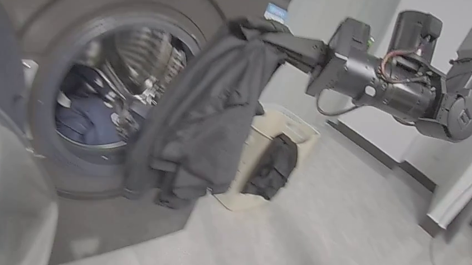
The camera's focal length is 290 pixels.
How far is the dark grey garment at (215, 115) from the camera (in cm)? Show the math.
True size ≈ 10.6 cm
Edges: (165, 94), (250, 130)
Size in pixels = √((250 − 165)² + (130 − 94)²) = 92 px
Depth = focal length × true size / size in pixels = 290 × 10.6 / 92 = 33.4 cm
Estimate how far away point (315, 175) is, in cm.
162.5
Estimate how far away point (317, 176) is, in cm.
162.3
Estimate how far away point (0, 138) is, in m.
0.250
